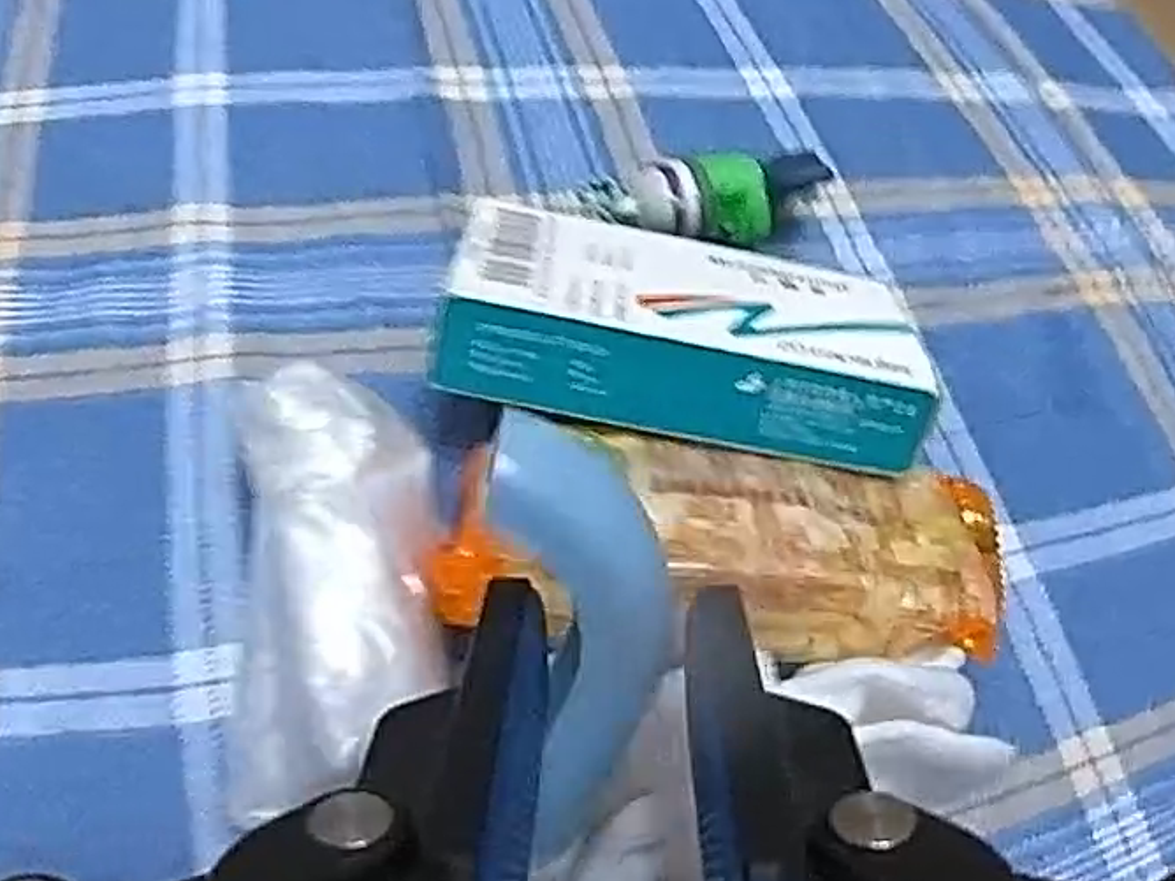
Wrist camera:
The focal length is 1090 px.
<question>Bucketing x into two bins where bin 0 is the left half, which does the orange snack packet at pixel (817,556) fall in, column 0 or column 1?</question>
<answer>column 1</answer>
<question>If the orange snack packet at pixel (817,556) were dragged vertically to the bottom of the photo, would the bottom-left quarter contain it?</question>
<answer>no</answer>
